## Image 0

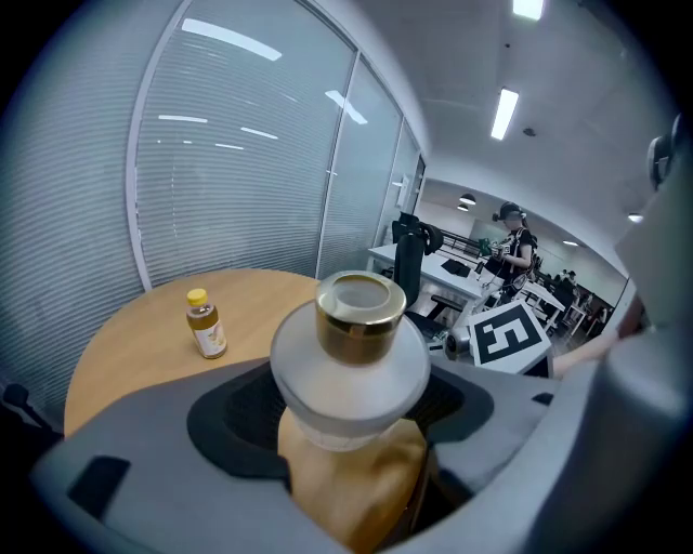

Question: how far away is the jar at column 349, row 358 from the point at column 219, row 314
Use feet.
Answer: 1.9 ft

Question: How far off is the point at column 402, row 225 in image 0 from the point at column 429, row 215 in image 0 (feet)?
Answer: 8.0 ft

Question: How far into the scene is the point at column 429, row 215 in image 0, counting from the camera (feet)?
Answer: 12.9 ft

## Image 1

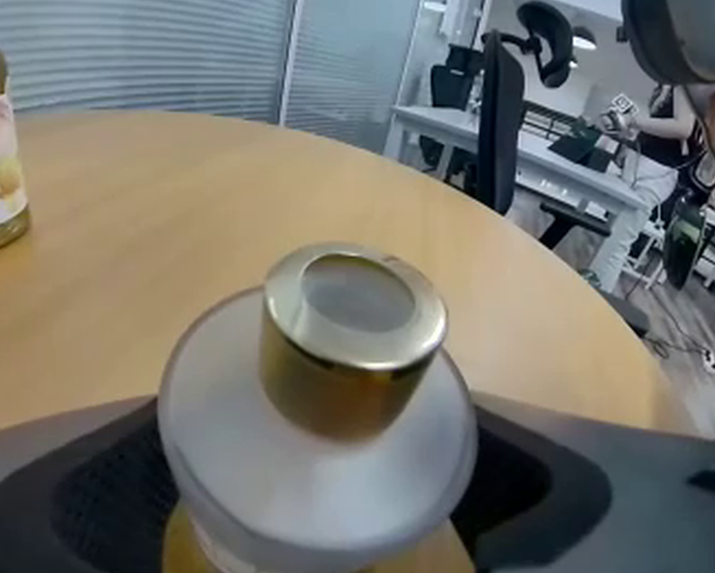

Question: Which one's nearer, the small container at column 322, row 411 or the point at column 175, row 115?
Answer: the small container at column 322, row 411

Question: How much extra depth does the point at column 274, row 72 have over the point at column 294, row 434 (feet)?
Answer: 2.8 ft

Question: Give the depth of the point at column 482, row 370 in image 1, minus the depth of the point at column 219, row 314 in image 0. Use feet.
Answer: -0.8 ft

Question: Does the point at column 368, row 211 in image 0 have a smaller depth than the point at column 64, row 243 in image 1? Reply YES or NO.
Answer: NO

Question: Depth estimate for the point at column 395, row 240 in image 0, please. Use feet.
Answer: 7.9 ft

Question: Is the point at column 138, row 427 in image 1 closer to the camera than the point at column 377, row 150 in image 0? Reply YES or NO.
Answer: YES

